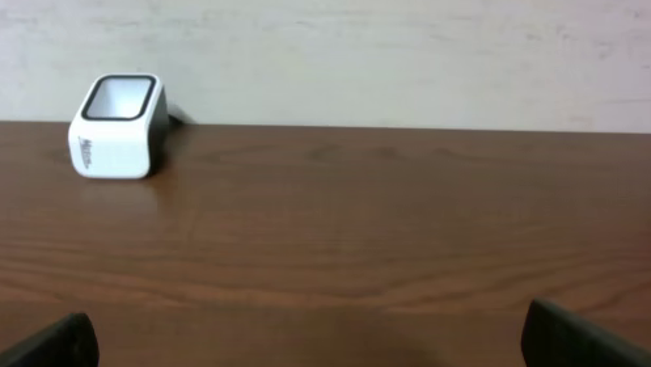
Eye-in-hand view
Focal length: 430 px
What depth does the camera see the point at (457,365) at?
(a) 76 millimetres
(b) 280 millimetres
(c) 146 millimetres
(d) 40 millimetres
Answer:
b
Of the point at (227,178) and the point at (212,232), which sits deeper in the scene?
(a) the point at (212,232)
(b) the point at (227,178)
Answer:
b
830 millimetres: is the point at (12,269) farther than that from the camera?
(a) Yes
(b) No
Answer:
b
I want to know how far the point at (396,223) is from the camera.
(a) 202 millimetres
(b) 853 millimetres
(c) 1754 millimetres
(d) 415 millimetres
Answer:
d
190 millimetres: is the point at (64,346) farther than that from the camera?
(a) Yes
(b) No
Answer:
b
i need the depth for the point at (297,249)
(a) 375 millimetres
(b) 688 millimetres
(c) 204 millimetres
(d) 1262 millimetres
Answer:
a
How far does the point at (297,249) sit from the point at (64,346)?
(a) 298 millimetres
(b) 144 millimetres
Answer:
a
